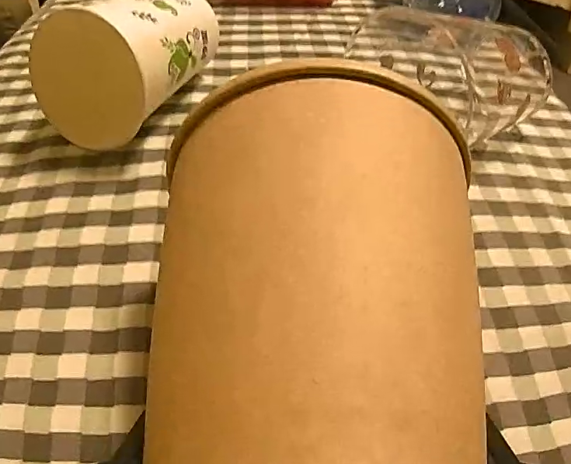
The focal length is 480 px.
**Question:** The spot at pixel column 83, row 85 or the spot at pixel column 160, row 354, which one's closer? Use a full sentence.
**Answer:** Of the spot at pixel column 83, row 85 and the spot at pixel column 160, row 354, the one nearer the lens is the spot at pixel column 160, row 354.

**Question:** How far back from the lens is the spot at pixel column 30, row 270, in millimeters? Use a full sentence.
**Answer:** Along the camera's viewing axis, the spot at pixel column 30, row 270 is 166 millimetres out.

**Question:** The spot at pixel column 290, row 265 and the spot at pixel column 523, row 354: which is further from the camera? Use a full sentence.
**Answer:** Of the spot at pixel column 290, row 265 and the spot at pixel column 523, row 354, the one sitting further away is the spot at pixel column 523, row 354.

